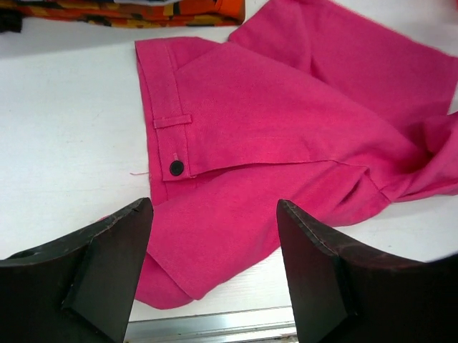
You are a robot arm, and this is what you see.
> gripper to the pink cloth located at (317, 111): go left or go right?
Right
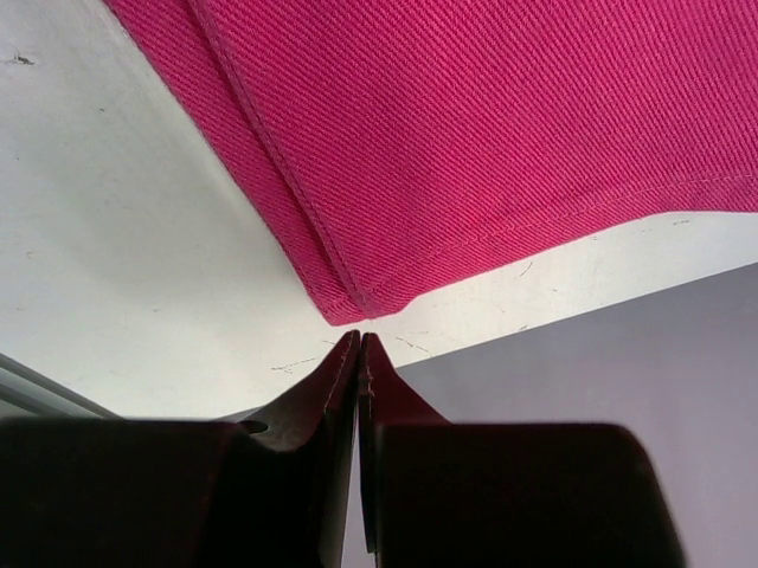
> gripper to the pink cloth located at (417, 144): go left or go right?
Right
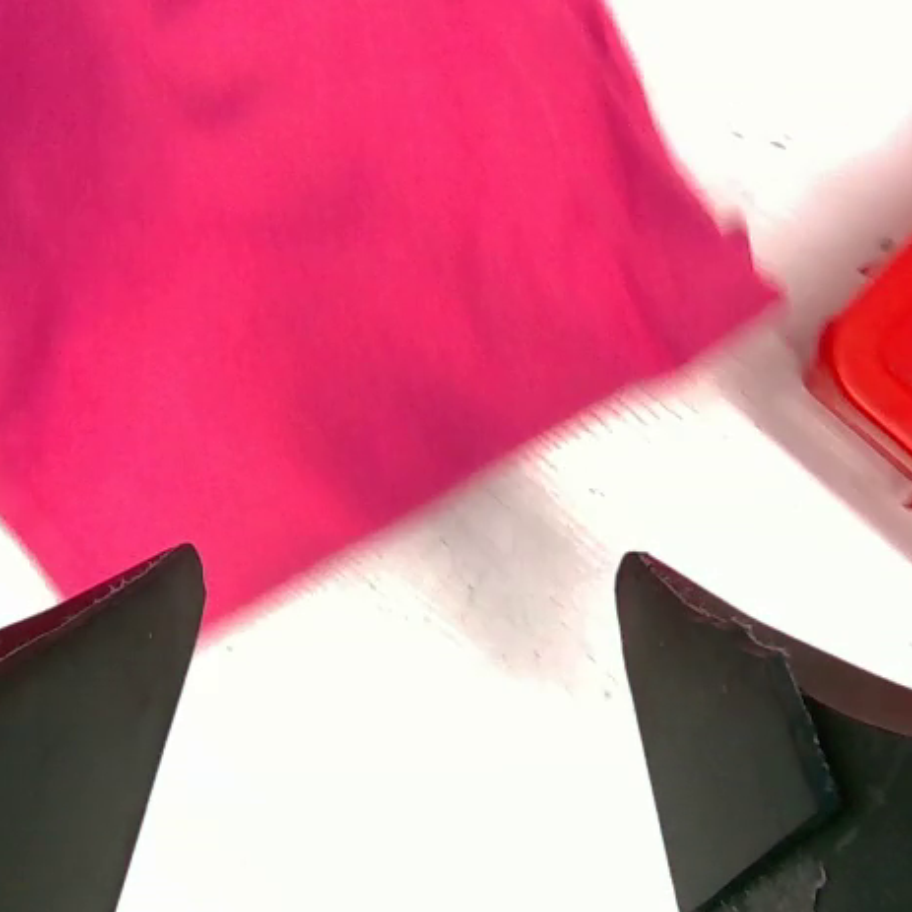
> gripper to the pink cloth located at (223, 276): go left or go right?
Left
